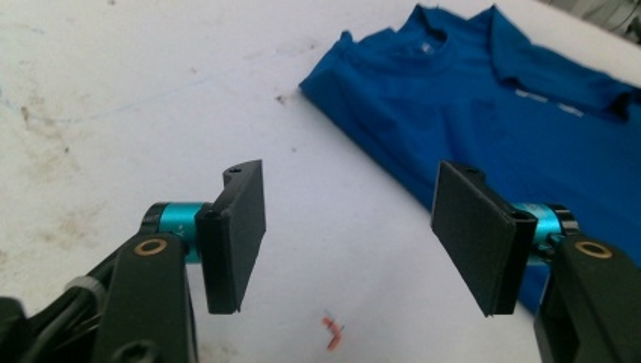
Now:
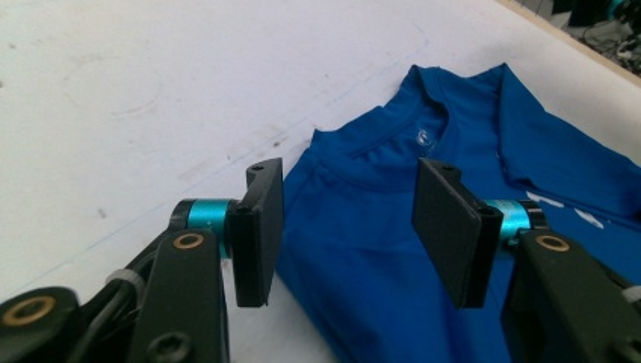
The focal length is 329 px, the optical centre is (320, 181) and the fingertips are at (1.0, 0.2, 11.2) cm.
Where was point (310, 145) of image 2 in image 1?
[340, 40]
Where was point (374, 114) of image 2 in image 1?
[387, 33]
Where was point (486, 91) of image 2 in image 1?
[478, 27]
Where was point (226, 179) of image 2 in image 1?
[277, 62]
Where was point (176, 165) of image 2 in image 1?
[240, 52]
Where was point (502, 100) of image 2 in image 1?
[493, 33]
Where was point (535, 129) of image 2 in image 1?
[522, 53]
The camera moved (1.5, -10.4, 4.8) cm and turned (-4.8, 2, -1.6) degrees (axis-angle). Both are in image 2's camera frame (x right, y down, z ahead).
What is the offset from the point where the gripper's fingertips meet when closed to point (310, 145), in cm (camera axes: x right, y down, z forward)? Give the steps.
Same point in image 1: (340, 40)
Lens distortion: small
Corrected for the turn = (340, 40) rotated by (4.8, -2, 1.6) degrees = (334, 7)
Parallax in y = 7 - 145 = -138 px
Pixels from centre = 7 - 181 = -174 px
Depth = (focal length · move down - pixels from centre · move ahead) / parallax = (329 · (-10.4) - (-174) · 4.8) / (-138) = (-3421.6 - (-835.2)) / (-138) = -2586.4 / (-138) = 18.7 cm
Right of the camera = (x - centre x) · depth / focal length = (310 - 320) · 18.7 / 329 = -0.6 cm
Down from the camera = (y - centre y) · depth / focal length = (145 - 181) · 18.7 / 329 = -2.0 cm
Offset = (right, down, depth) - fingertips = (-0.6, -2.0, 18.7) - (1.0, 0.2, 11.2) = (-1.6, -2.2, 7.5) cm
If I closed now, would that point be between the fingertips? no
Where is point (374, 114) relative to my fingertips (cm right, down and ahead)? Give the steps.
Same point in image 1: (387, 33)
Lens distortion: small
Corrected for the turn = (387, 33) rotated by (4.8, -2, 1.6) degrees = (382, 2)
Parallax in y = 2 - 114 = -112 px
Pixels from centre = 2 - 181 = -179 px
Depth = (focal length · move down - pixels from centre · move ahead) / parallax = (329 · (-10.4) - (-179) · 4.8) / (-112) = (-3421.6 - (-859.2)) / (-112) = -2562.4 / (-112) = 22.9 cm
Right of the camera = (x - centre x) · depth / focal length = (374 - 320) · 22.9 / 329 = 3.8 cm
Down from the camera = (y - centre y) · depth / focal length = (114 - 181) · 22.9 / 329 = -4.7 cm
Offset = (right, down, depth) - fingertips = (3.8, -4.7, 22.9) - (1.0, 0.2, 11.2) = (2.8, -4.9, 11.7) cm
If I closed now, would that point be between the fingertips? no
